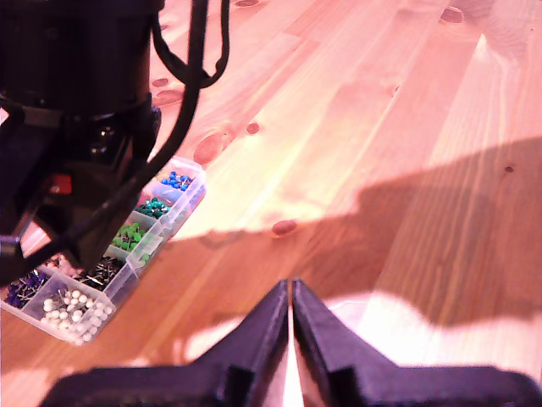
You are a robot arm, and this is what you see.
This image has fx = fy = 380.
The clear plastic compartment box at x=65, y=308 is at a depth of 198mm.
